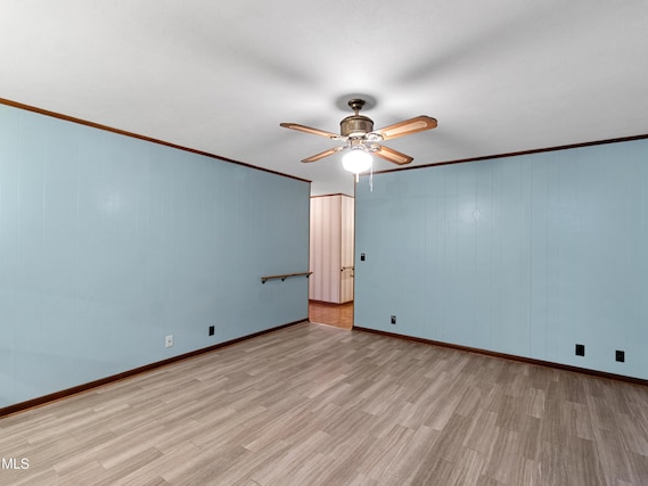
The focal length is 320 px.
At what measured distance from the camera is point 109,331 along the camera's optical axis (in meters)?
3.11

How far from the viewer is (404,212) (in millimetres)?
4593

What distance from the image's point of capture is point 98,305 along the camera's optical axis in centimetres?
304

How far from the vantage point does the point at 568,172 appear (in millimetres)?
3415

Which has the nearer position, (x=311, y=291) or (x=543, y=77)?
(x=543, y=77)

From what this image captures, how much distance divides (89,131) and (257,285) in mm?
2616

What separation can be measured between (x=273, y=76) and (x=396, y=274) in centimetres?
333

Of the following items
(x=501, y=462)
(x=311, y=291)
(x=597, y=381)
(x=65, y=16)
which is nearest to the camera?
(x=65, y=16)

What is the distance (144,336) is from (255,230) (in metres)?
1.90

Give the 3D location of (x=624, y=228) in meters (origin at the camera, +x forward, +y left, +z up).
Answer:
(3.13, -3.07, 0.15)

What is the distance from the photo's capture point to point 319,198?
7.28 m

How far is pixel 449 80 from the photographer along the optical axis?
2067 mm

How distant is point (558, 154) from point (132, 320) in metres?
4.91

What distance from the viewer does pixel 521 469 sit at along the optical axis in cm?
192

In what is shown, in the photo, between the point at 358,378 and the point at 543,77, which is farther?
the point at 358,378

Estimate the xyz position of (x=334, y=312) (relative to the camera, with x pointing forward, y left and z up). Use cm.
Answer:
(639, -22, -141)

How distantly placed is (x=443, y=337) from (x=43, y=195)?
4565 mm

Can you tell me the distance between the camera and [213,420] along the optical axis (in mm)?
2483

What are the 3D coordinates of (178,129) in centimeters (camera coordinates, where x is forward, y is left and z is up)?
(312, 141, 110)

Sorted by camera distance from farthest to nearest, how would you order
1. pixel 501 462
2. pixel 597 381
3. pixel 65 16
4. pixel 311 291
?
pixel 311 291, pixel 597 381, pixel 501 462, pixel 65 16

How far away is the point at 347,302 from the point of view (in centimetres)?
722

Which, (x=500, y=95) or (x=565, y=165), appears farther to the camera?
(x=565, y=165)

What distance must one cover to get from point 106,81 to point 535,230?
430cm
